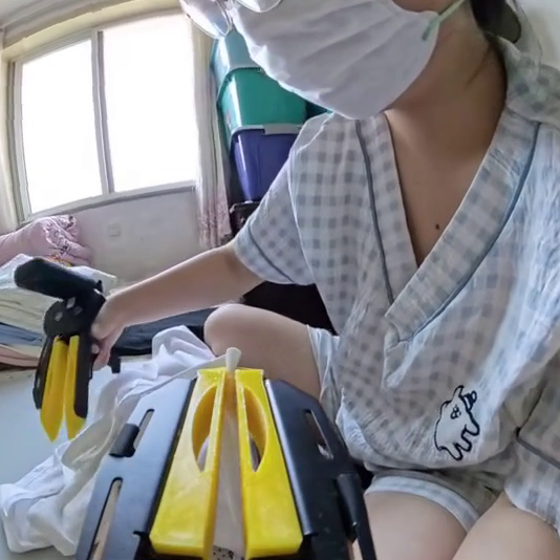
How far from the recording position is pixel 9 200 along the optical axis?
1695 mm

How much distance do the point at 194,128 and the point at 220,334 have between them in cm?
163.1

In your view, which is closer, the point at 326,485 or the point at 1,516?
the point at 326,485

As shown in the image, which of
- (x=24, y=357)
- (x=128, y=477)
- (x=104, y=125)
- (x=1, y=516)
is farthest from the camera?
(x=104, y=125)

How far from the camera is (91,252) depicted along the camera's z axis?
187.9 centimetres

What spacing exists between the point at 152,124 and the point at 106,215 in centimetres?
79.8

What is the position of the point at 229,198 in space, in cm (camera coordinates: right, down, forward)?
(-29.5, -50.6, 179.9)

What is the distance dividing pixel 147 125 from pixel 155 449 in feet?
8.26

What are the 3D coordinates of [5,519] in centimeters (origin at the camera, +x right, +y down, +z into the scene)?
(-31.6, 25.4, 15.7)

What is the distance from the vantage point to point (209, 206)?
1.83m

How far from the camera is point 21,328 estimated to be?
0.60 m

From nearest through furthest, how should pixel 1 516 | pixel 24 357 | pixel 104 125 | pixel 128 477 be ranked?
pixel 128 477
pixel 1 516
pixel 24 357
pixel 104 125

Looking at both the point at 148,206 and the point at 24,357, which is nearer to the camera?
the point at 24,357

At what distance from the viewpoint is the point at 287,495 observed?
0.199ft

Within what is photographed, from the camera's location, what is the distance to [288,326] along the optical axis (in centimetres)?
62.4

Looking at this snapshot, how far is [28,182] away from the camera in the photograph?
1907 millimetres

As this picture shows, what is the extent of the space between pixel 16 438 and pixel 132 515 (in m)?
0.50

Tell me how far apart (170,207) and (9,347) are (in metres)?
1.56

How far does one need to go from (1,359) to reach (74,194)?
75.75 inches

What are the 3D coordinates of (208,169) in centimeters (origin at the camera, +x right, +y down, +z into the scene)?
(-41.8, -70.5, 178.6)

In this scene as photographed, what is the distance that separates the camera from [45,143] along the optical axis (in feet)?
6.20

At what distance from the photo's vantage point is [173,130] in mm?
2061
